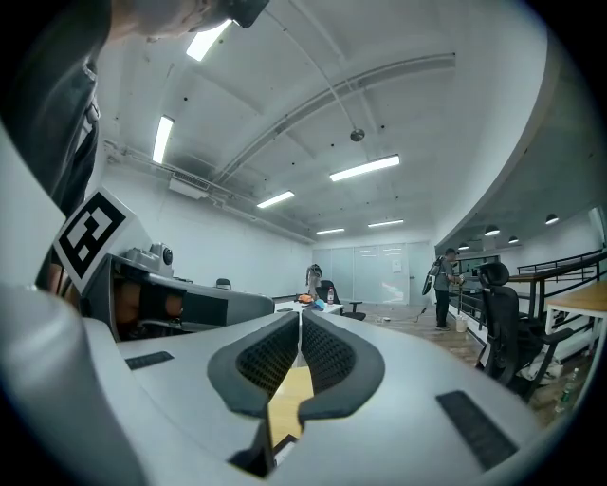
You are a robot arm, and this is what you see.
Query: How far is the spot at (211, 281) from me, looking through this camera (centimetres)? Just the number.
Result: 366.4
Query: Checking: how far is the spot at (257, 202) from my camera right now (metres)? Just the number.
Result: 4.142
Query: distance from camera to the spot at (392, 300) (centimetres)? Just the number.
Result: 466.6
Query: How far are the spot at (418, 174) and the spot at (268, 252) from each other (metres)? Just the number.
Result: 5.427
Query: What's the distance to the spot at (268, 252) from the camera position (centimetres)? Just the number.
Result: 535.1
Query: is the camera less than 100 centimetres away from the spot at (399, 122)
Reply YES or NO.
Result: NO
